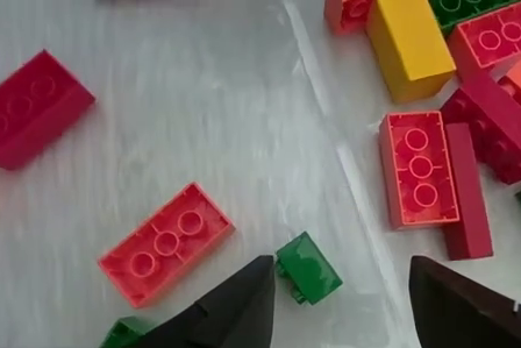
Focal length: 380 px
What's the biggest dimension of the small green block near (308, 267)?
3.1 cm
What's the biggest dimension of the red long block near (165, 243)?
6.5 cm
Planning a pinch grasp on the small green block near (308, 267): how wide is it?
2.1 cm
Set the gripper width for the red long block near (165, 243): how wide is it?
3.5 cm
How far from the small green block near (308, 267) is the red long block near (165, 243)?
7.7 cm
